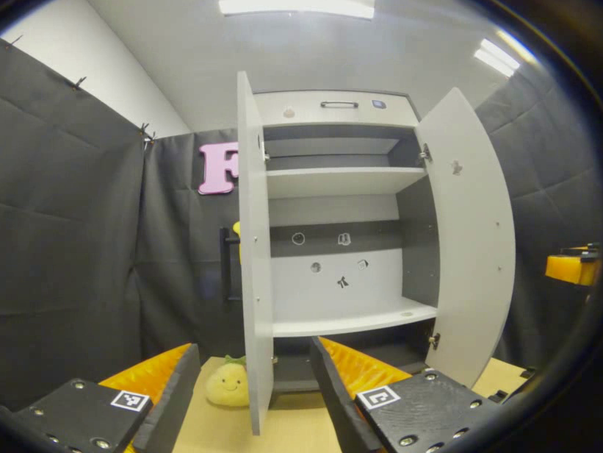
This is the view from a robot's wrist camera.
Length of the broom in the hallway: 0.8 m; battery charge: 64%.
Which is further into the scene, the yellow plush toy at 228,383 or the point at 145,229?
the point at 145,229
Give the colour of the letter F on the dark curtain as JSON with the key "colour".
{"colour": "pink"}
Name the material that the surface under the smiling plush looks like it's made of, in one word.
Wood
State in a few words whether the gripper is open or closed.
It is open
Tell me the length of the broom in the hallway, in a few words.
0.8 m
